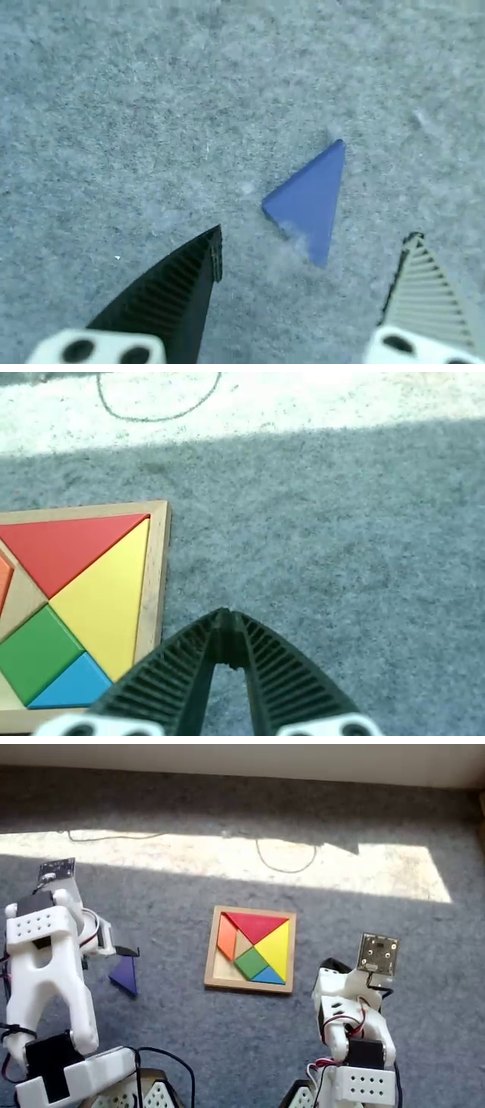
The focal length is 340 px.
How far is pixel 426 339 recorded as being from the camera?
7.1 centimetres

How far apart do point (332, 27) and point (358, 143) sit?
1.98 inches

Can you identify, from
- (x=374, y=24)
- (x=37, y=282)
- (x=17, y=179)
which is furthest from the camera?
(x=37, y=282)

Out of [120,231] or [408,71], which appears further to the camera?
[120,231]

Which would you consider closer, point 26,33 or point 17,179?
point 26,33

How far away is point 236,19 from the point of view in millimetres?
135

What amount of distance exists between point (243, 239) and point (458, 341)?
0.369 feet

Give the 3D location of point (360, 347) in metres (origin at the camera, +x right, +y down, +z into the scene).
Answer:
(0.070, 0.098, 0.202)

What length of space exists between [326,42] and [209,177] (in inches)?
3.03

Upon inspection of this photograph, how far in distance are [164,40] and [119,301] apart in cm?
10.1

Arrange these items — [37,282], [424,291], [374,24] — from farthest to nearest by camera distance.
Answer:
[37,282]
[374,24]
[424,291]

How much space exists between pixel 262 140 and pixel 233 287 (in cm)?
8.4

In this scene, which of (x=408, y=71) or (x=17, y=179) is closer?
(x=408, y=71)

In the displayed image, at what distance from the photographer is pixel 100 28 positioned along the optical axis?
138mm

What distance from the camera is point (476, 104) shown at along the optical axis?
0.483 ft

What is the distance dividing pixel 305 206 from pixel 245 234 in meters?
0.03

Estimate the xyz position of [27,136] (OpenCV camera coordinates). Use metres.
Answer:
(-0.098, -0.020, 0.156)

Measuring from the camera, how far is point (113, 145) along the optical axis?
157 mm

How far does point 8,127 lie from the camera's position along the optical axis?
0.15 metres

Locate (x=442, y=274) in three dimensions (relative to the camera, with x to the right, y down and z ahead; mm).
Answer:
(54, 25, 93)

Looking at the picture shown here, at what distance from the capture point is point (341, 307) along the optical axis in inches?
7.52

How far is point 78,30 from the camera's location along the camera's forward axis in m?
0.14

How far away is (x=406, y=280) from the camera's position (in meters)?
0.09
